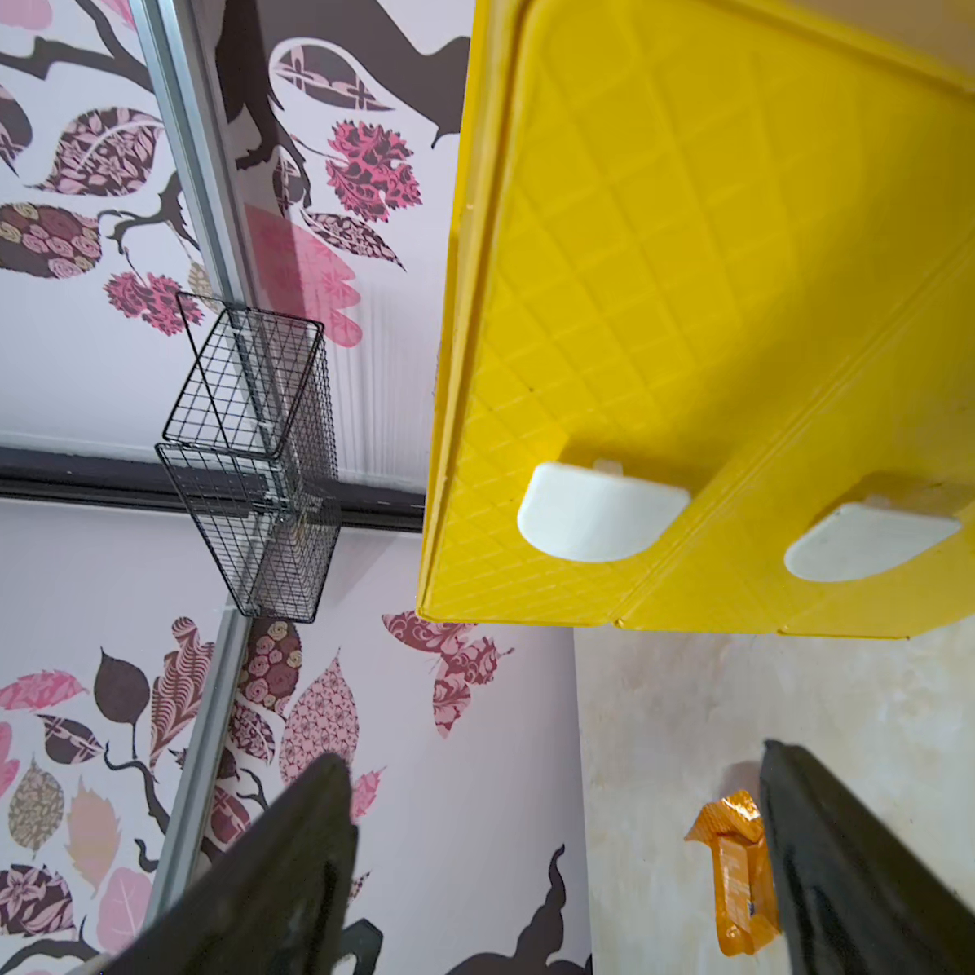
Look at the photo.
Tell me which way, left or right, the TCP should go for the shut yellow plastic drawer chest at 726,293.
Right.

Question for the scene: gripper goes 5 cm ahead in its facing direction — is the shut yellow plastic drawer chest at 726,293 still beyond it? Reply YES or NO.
NO.

